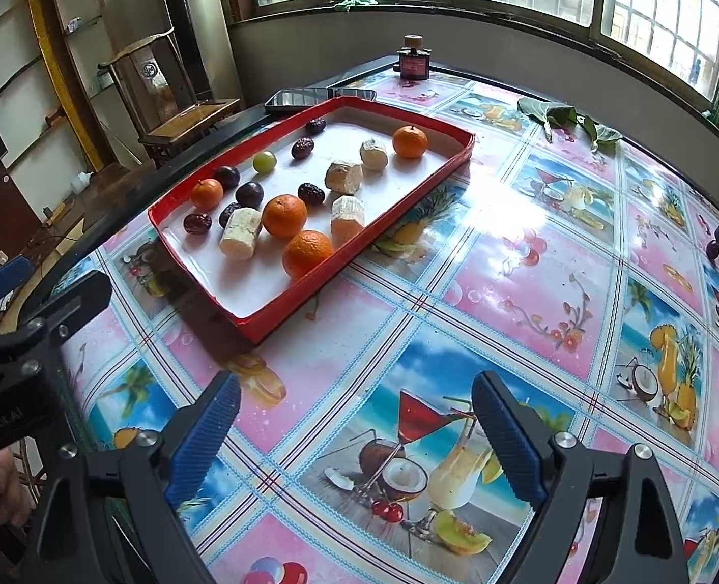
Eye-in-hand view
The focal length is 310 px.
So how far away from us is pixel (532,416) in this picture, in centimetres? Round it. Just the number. 8
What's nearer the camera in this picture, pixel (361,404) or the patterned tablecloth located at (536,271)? pixel (361,404)
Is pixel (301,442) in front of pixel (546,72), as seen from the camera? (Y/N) Y
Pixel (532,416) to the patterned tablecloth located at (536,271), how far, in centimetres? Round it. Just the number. 18
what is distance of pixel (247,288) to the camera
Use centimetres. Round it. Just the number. 23
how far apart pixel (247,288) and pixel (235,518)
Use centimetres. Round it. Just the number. 16
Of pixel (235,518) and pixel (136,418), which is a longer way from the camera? pixel (136,418)
